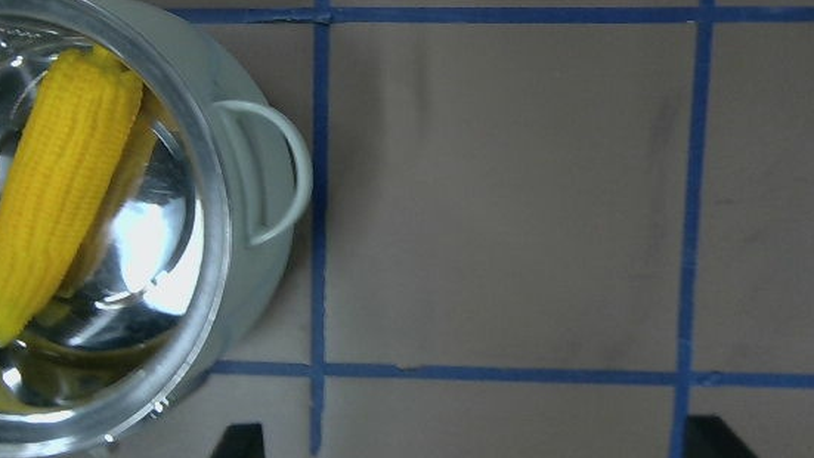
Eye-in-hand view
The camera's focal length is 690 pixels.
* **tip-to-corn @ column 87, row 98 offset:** Left by 19.1 centimeters, up by 8.4 centimeters, forward by 21.4 centimeters.
